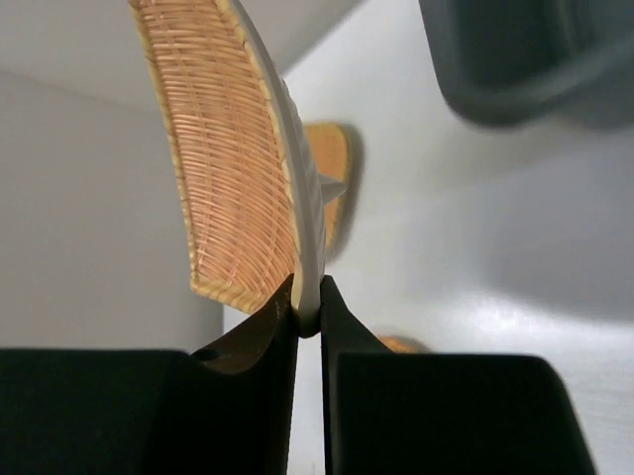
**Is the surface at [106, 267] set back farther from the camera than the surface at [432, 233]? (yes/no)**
Yes

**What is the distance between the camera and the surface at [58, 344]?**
0.640 meters

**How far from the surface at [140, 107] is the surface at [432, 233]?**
0.654 meters

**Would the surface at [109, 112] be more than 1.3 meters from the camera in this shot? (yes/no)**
No

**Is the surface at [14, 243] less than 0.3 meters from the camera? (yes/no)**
No

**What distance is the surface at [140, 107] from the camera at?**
0.771 meters

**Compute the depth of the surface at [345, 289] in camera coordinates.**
0.505 meters

